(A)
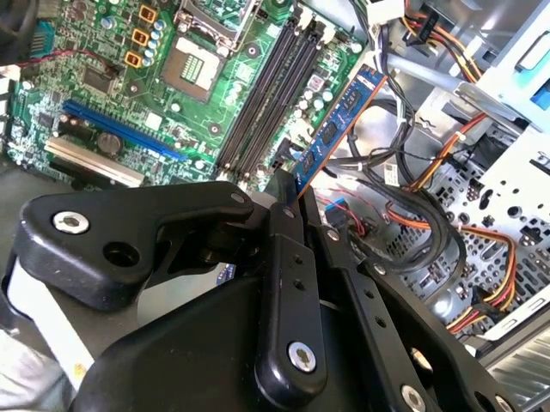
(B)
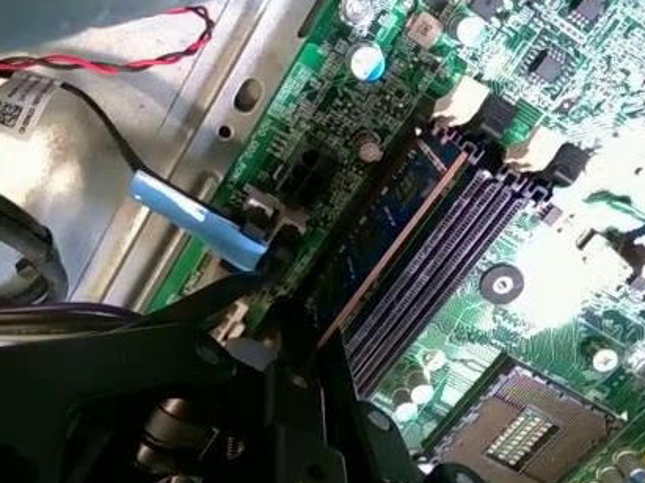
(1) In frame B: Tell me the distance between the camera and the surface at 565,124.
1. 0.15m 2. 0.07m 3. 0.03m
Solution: 1
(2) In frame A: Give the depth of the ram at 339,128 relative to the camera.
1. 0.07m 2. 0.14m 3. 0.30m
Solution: 2
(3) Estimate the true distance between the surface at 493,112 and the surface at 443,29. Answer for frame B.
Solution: 0.02m.
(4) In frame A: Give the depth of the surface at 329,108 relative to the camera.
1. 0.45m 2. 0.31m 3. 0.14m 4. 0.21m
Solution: 2
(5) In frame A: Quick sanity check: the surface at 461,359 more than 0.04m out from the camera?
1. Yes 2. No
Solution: 1
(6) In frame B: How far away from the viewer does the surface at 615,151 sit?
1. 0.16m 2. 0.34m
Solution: 1
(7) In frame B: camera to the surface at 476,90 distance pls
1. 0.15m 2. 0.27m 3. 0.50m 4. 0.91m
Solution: 1
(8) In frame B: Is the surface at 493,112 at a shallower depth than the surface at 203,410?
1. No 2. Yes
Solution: 1
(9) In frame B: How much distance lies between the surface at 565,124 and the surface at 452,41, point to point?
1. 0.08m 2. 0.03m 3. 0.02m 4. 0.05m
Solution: 2
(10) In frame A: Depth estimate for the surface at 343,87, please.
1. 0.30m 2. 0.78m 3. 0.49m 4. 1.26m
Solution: 1
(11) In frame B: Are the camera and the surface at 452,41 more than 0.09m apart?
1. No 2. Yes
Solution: 2
